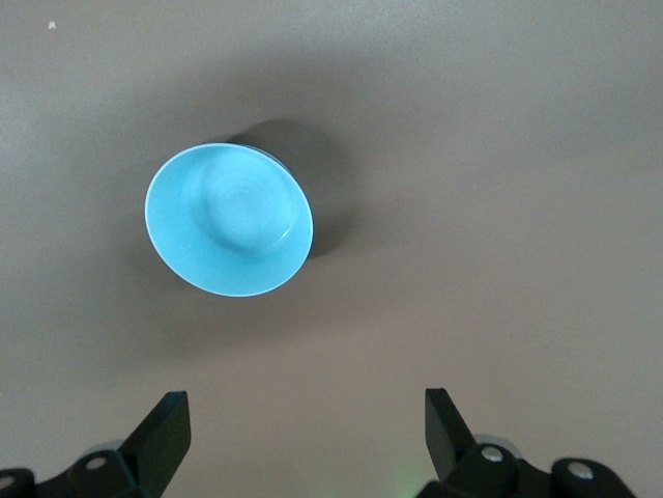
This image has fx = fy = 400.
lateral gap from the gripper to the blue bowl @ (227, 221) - 7.7 cm to the left
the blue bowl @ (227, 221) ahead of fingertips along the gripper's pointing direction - 18.2 cm
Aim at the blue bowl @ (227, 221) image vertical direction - Up
